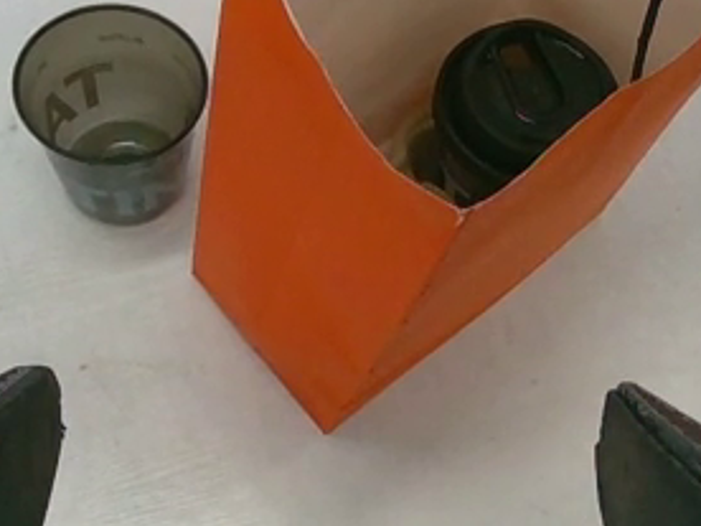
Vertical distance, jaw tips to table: 0.343 meters.
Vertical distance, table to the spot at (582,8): 0.119 meters.
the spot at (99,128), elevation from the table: 0.025 meters.
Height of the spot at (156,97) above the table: 0.042 meters.
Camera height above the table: 0.486 meters.
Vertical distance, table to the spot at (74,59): 0.069 meters.
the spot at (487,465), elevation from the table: 0.000 meters.
